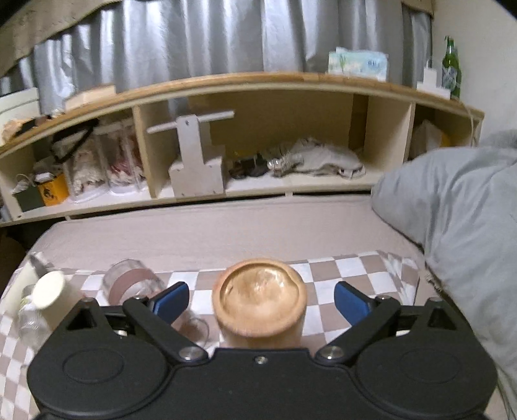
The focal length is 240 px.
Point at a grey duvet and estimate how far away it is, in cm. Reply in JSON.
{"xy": [459, 219], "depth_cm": 32.9}
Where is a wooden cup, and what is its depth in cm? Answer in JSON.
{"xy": [259, 299], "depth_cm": 16.2}
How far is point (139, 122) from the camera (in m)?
0.470
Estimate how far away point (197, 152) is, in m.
0.521
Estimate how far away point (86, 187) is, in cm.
61.9
